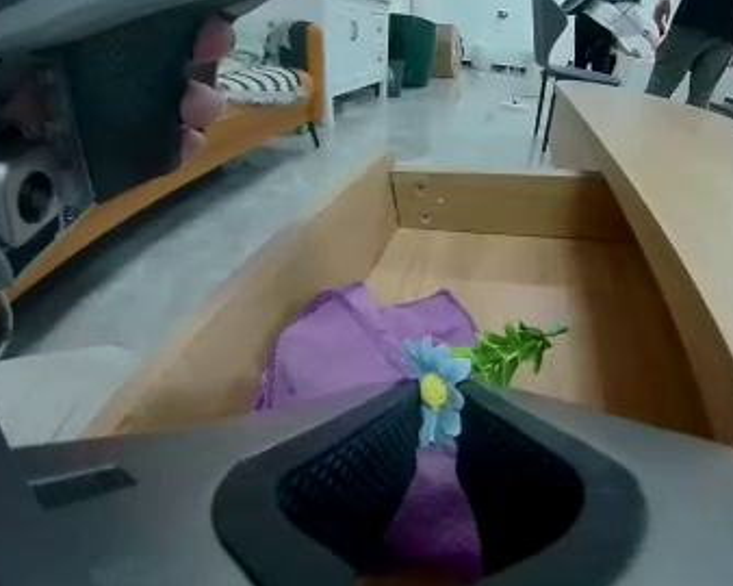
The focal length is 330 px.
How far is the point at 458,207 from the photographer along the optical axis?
11.51 inches

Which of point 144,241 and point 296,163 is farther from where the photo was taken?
point 296,163

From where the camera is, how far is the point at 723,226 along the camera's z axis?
0.091m

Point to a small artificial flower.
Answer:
[439,387]

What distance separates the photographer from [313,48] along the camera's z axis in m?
1.105

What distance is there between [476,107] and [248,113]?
1972mm

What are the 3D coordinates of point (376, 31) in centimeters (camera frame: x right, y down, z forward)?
(-0.9, -181.0, 185.3)

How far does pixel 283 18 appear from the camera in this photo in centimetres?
138.9

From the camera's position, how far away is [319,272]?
0.227 meters

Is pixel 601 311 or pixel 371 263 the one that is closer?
pixel 601 311

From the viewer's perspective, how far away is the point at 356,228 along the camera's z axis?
264 mm

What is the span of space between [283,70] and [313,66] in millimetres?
173

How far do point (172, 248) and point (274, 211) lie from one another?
0.325 meters

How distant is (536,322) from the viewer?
22.1 centimetres

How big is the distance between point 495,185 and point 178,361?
26.0 centimetres

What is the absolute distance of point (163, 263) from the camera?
871 mm

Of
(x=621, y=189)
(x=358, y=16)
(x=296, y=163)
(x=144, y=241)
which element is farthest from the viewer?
(x=358, y=16)

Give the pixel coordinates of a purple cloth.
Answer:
(358, 344)

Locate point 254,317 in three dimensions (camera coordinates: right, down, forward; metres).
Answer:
(-0.060, 0.014, 0.180)
